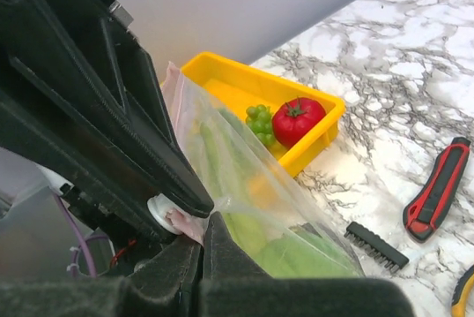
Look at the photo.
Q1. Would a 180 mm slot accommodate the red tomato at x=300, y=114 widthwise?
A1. Yes.

